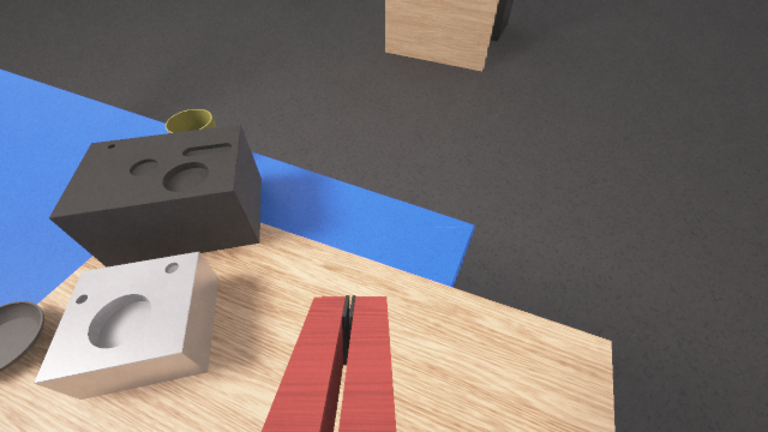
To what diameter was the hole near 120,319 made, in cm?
4
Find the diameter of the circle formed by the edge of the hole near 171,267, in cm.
1
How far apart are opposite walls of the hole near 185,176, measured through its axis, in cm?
4
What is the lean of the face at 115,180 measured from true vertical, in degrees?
90
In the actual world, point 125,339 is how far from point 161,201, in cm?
11
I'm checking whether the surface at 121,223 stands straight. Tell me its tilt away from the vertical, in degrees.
0
